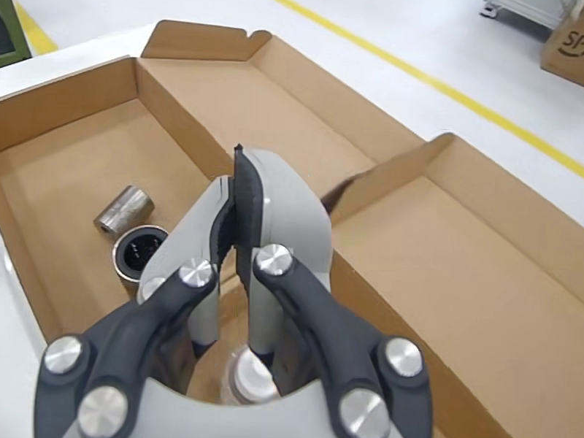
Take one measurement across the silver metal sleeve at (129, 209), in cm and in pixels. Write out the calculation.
Physical span ≈ 5.7 cm
Endpoints: (105, 234), (146, 193)
Apparent span = √((146 - 105)² + (234 - 193)²) = 58 px
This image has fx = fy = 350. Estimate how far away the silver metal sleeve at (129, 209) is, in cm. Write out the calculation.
Depth = focal length · physical span / apparent span = 350 · 5.7 / 58 = 34.4 cm
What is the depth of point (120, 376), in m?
0.063
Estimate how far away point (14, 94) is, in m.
0.393
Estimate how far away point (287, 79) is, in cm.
54.1
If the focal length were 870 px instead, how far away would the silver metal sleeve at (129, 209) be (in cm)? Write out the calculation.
Depth = focal length · physical span / apparent span = 870 · 5.7 / 58 = 85.5 cm
